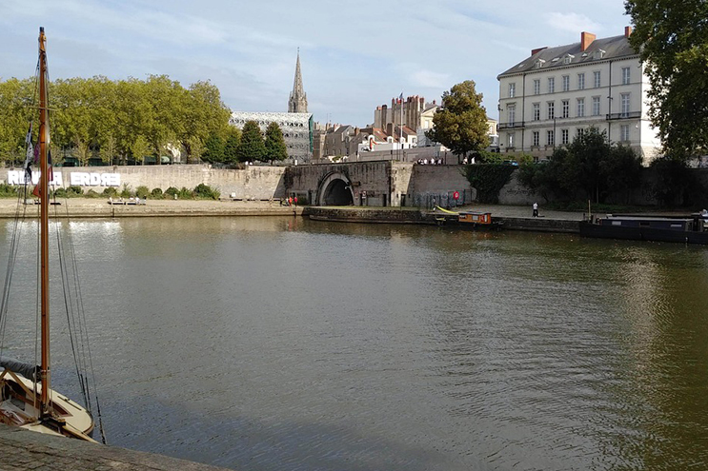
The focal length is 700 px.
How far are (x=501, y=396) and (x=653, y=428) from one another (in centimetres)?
216

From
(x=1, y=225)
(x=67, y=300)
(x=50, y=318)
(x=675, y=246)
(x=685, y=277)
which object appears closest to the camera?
(x=50, y=318)

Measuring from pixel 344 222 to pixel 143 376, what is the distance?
40.0 m

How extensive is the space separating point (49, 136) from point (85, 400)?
12.2 ft

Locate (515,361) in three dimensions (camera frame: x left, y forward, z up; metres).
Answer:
(-2.91, 12.62, -2.26)

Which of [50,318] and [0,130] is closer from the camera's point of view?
[50,318]

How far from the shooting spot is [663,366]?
1221 centimetres

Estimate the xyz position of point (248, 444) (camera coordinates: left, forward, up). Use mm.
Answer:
(1295, 8581, -2561)

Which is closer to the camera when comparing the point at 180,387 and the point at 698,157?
the point at 180,387

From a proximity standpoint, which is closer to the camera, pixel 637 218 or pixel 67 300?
pixel 67 300

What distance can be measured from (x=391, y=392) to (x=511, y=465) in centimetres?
293

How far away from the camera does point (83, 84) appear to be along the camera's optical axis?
6027 centimetres

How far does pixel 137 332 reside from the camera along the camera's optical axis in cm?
1452

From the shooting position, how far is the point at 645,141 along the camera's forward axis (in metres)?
51.4

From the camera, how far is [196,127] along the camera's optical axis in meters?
65.2

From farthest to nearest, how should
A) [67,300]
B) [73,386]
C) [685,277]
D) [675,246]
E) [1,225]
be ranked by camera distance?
[1,225], [675,246], [685,277], [67,300], [73,386]

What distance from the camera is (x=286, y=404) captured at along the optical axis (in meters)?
10.1

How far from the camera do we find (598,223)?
117 ft

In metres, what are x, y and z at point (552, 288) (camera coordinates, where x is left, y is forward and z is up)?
(-5.84, 20.66, -1.57)

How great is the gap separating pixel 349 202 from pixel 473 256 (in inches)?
1491

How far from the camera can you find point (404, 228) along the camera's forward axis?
44954 millimetres

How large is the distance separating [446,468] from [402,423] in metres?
1.46

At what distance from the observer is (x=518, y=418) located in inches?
380
